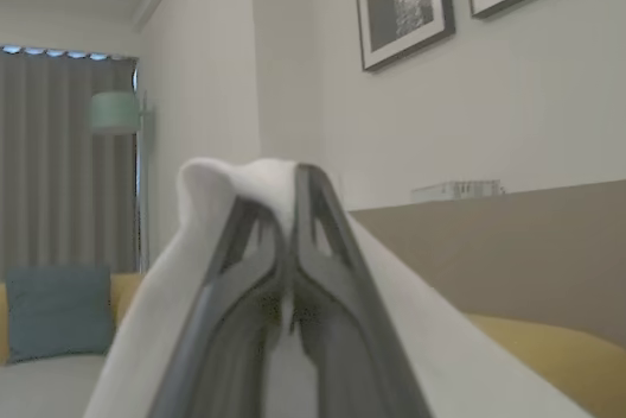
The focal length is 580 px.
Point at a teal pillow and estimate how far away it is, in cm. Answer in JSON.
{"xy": [58, 295], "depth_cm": 263.4}
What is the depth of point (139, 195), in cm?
373.2
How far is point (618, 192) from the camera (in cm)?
90.0
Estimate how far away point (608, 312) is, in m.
0.901
